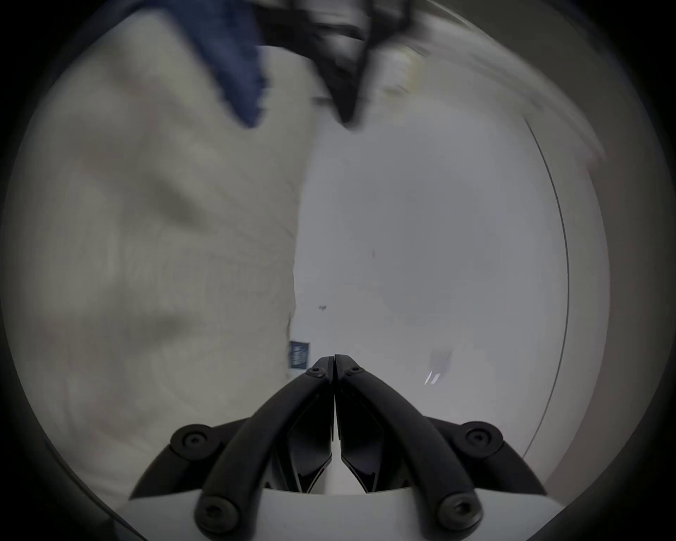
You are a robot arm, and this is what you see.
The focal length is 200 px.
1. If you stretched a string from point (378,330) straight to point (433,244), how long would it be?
Approximately 0.66 m.
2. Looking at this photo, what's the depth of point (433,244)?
1.22 m, roughly.
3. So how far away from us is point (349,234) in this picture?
Roughly 1.22 m from the viewpoint.
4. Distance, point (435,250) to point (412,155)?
Roughly 0.76 m in a straight line.
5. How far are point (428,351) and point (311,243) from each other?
Estimated: 1.01 m.
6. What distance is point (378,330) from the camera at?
The depth is 1.15 m.
